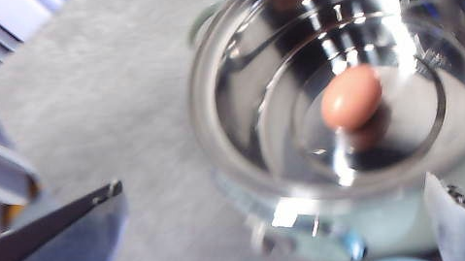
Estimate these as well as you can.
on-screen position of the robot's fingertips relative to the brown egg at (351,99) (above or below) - Below.
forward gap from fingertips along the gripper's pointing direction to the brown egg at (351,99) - 20.0 centimeters.
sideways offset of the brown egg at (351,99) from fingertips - 5.5 centimeters right.
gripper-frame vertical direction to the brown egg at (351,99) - Down.
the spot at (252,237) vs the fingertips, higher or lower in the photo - Lower.
